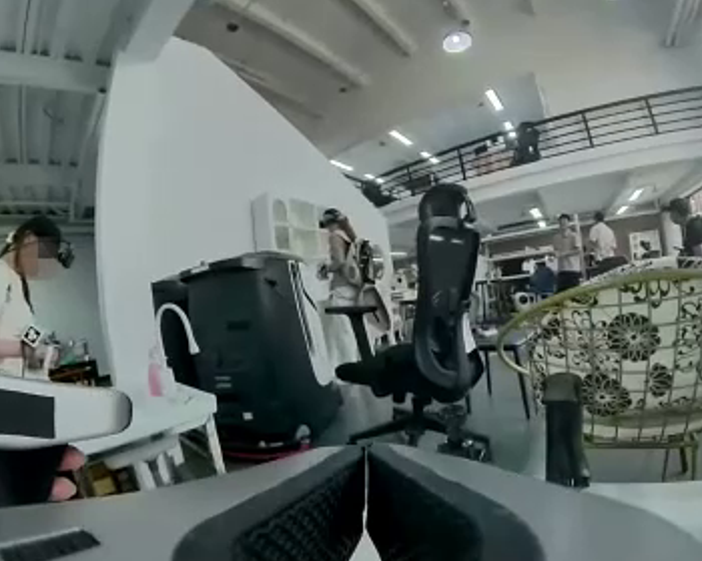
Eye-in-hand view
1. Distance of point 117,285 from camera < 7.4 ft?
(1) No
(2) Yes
(2)
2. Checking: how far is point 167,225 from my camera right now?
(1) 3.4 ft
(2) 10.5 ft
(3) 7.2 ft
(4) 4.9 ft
(3)
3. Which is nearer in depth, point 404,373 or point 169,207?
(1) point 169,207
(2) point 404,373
(2)
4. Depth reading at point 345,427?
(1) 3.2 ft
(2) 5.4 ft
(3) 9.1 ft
(2)
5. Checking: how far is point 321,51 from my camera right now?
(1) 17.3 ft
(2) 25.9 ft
(1)
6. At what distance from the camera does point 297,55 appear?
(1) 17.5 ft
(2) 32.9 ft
(1)
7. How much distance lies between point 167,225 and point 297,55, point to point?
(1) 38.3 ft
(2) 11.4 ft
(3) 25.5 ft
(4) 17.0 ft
(4)
